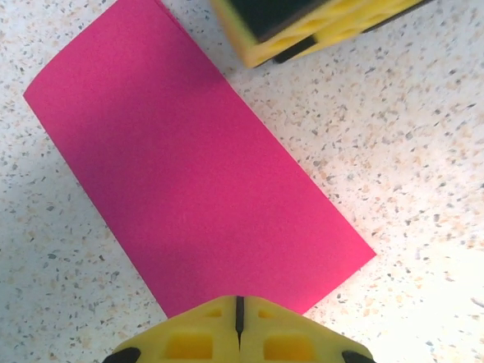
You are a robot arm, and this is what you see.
* **the pink sheet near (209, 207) offset left or right of the fingertips (cm; count right as positive):** -1.6
* **end effector advance needed to reach the pink sheet (cm):** 7.5
